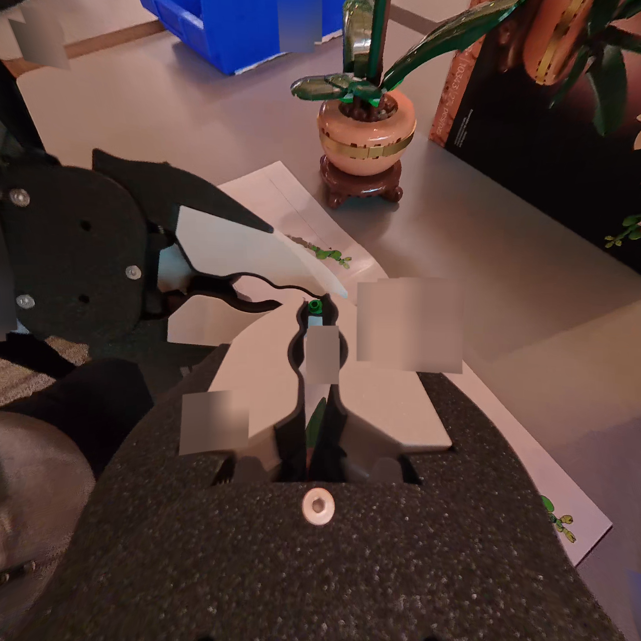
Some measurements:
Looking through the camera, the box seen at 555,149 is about 22.5 centimetres away.
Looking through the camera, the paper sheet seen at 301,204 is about 27.1 centimetres away.
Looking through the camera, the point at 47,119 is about 34.7 centimetres away.
